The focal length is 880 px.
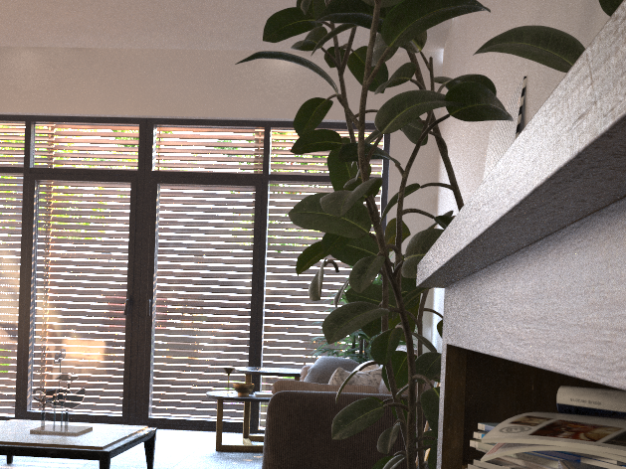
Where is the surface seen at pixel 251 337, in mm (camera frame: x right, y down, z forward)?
(-574, 957, 8143)

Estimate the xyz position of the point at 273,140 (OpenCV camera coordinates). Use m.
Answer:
(-0.37, -0.87, 8.39)

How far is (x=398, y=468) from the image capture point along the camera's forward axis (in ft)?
14.9

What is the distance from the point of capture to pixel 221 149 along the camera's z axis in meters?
8.42

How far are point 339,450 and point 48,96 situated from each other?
17.1 ft

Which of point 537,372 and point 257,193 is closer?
point 537,372

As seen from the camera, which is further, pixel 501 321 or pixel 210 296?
pixel 210 296

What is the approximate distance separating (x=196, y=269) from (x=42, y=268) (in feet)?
4.91

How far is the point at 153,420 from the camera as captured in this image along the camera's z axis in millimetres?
8125

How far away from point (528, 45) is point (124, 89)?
7.27 metres

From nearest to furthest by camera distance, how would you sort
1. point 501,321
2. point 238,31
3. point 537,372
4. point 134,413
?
point 501,321 → point 537,372 → point 238,31 → point 134,413

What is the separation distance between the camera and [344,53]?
247 cm

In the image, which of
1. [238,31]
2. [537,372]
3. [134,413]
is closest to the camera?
[537,372]

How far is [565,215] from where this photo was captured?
514 millimetres

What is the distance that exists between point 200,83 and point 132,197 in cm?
122

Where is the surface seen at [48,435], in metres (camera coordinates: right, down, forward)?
(-1.60, 1.21, 5.20)

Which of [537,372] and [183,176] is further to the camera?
[183,176]

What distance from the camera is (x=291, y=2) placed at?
6.76 m

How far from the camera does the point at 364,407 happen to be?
1.81m

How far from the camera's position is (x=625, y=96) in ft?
0.92

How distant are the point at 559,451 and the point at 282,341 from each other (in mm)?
7146

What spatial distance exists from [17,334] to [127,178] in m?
1.84

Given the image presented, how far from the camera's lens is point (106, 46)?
7.99 metres
